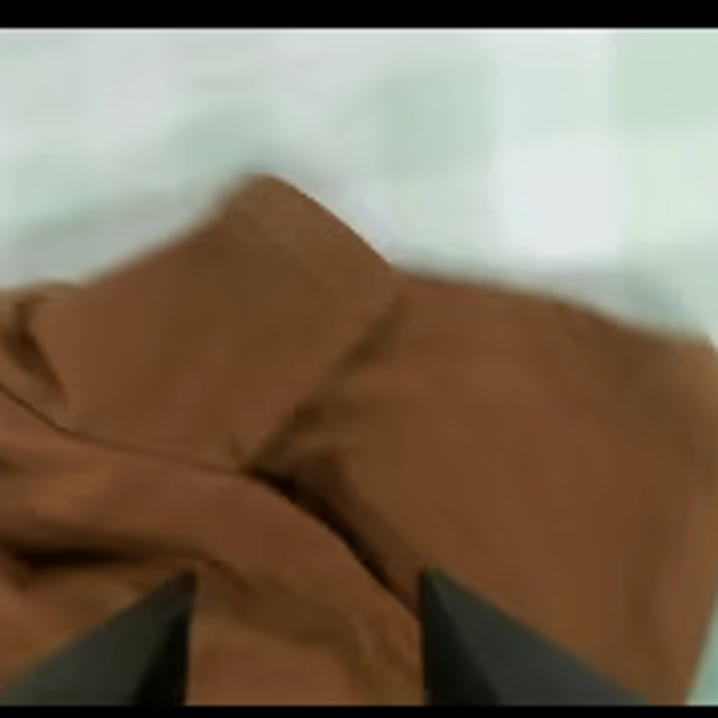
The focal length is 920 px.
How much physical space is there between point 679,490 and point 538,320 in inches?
2.98

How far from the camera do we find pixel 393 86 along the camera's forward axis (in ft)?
1.158

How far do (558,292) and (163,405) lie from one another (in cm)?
14.9

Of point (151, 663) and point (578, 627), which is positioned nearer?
point (151, 663)

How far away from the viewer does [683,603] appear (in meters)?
0.318

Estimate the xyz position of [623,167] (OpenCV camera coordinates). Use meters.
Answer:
(0.091, -0.066, 0.332)

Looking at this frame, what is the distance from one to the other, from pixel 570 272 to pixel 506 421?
5.8cm

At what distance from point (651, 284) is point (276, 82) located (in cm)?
16.0

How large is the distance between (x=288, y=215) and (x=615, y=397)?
13.5cm

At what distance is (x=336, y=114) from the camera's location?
1.176ft

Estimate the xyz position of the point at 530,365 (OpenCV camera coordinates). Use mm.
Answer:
(61, 2, 337)

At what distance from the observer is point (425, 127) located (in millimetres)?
350

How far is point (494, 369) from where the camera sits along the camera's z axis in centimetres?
33.8

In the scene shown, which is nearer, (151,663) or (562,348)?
(151,663)

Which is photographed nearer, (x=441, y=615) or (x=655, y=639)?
(x=441, y=615)

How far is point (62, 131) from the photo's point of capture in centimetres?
38.7

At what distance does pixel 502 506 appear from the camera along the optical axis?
326 millimetres

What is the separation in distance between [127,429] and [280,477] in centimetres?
5.9

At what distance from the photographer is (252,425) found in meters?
0.336

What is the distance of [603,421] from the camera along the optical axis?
33.0cm

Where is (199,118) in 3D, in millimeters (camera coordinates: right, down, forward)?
(-64, -96, 372)
